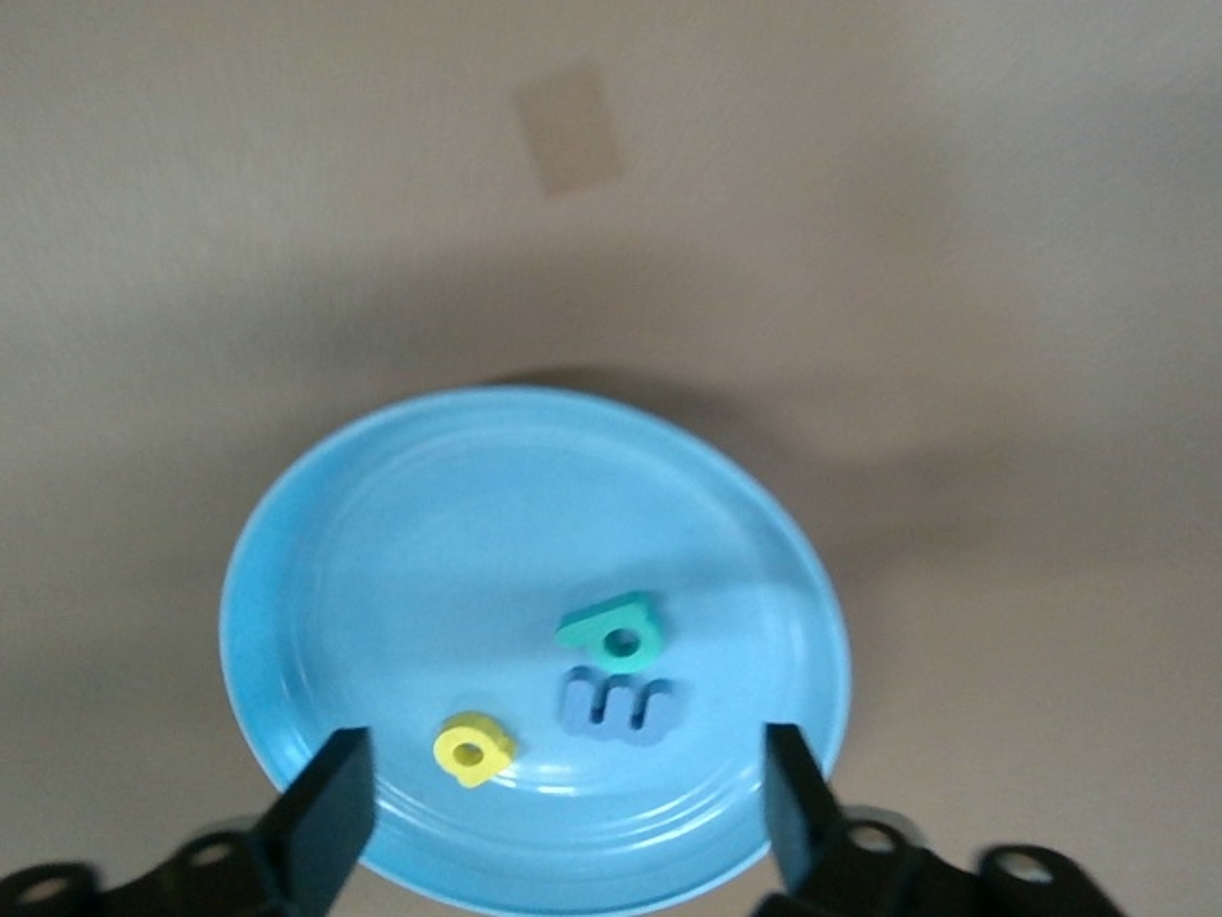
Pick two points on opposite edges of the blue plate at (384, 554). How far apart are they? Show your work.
True size ≈ 19.5 cm
Edge pixels: (220, 651), (848, 651)
Size in pixels = 848 - 220 = 628 px
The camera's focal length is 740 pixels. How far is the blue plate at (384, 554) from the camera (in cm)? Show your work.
Distance from the camera = focal length * true size / size in pixels = 740 * 19.5 / 628 = 23.0 cm
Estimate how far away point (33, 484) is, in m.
0.25
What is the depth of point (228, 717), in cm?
27.4
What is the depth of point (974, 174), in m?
0.19
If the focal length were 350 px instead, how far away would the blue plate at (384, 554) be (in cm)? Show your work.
Distance from the camera = focal length * true size / size in pixels = 350 * 19.5 / 628 = 10.9 cm
